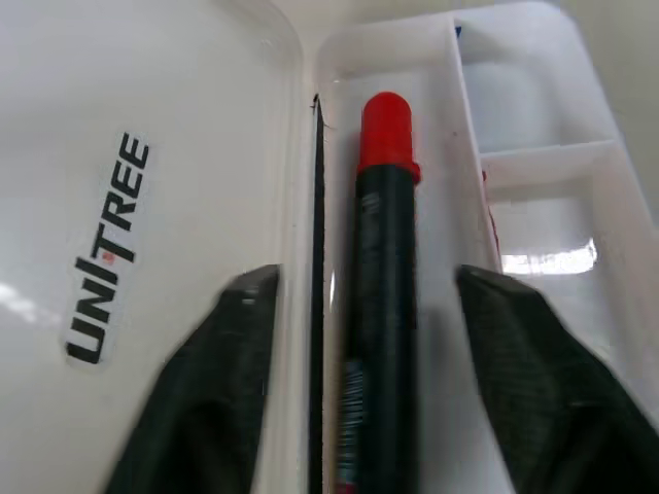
Let me know the depth of the marker at 383,257. Measure in centimetres. Tell me briefly. Answer: 10.1 cm from the camera.
Compute the depth of the thin black pen at 316,257 in camera coordinates. Measure in centimetres. Tell me briefly. Answer: Maybe 11.7 cm.
Tell me: the spot at pixel 598,291 or the spot at pixel 350,211, which is nearer the camera? Tell me briefly. Answer: It's the spot at pixel 598,291.
Let me know whether the spot at pixel 409,113 is farther from the camera than 6.4 cm. Answer: Yes.
What's nearer the camera in this picture, the spot at pixel 285,399 or the spot at pixel 451,188? Tell me briefly. Answer: The spot at pixel 285,399 is closest.
What's the range from the camera to the spot at pixel 588,63? Measure in centimetres. Tell me briefly. Answer: Approximately 13.3 cm.
